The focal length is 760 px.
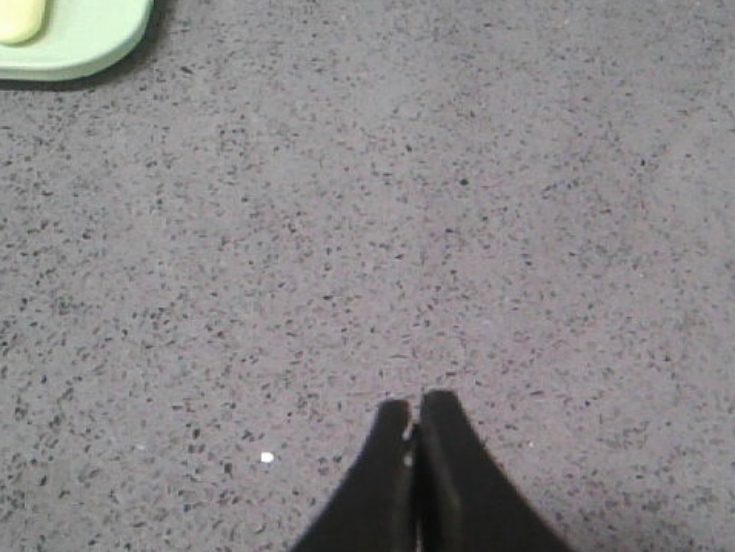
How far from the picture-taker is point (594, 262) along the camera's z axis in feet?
0.879

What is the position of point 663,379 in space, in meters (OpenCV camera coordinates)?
(0.096, 0.034, 0.244)

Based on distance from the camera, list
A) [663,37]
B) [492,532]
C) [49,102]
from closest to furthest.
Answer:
[492,532]
[49,102]
[663,37]

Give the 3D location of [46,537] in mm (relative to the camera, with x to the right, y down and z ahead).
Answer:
(-87, 71, 216)

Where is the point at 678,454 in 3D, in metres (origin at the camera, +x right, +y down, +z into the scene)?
(0.095, 0.055, 0.230)

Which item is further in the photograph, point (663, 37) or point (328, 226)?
point (663, 37)

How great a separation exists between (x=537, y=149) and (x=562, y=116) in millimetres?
23

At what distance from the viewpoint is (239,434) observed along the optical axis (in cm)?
23.2

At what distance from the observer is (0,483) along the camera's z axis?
8.80 inches

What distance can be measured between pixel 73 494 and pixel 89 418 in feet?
0.073

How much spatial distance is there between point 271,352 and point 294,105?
0.112m

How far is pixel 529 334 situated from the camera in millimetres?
252

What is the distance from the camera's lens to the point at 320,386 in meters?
0.240

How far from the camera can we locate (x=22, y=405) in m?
0.236

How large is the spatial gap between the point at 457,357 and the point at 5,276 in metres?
0.152

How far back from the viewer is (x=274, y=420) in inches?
9.22

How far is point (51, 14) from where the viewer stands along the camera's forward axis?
1.082ft

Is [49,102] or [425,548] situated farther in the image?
[49,102]

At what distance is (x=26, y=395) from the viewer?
23.8 centimetres

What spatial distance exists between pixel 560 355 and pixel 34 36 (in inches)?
9.81

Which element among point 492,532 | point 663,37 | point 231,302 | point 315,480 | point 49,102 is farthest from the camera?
point 663,37

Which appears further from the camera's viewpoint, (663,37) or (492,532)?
(663,37)

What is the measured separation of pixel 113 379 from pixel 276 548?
0.073 metres
